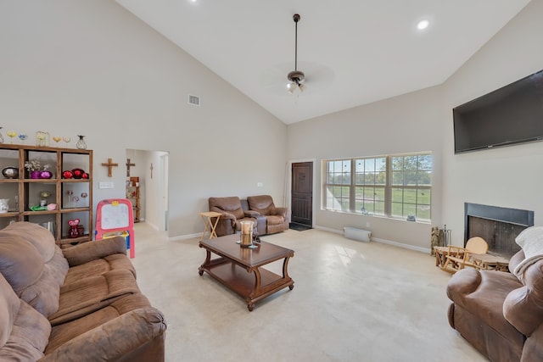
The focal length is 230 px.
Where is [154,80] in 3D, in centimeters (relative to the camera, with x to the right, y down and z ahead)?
(-236, -204, 466)

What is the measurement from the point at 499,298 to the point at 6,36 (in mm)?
6614

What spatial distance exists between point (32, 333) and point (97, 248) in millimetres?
1545

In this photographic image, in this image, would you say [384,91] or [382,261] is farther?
[384,91]

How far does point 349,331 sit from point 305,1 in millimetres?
3962

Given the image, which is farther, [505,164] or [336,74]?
[336,74]

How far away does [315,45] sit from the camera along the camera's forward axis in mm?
3793

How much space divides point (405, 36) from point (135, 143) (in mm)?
4914

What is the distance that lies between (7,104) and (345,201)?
21.4ft

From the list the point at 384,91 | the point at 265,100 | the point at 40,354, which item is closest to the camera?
the point at 40,354

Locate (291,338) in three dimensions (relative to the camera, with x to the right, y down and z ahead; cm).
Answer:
(17, 137, 200)

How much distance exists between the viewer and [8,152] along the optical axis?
11.4 feet

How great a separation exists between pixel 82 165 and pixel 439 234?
643 centimetres

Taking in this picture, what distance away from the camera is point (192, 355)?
1.81 metres

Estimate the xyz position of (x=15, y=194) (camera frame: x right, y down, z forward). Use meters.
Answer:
(-3.96, 0.21, 3.56)

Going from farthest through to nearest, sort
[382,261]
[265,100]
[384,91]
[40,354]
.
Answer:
[265,100], [384,91], [382,261], [40,354]

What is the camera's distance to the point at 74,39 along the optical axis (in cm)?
384

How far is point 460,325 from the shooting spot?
202cm

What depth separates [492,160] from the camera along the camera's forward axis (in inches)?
120

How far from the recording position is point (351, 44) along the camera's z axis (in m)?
3.65

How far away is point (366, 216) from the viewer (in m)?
5.29

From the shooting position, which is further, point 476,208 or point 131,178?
point 131,178

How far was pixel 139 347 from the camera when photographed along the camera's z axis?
123cm
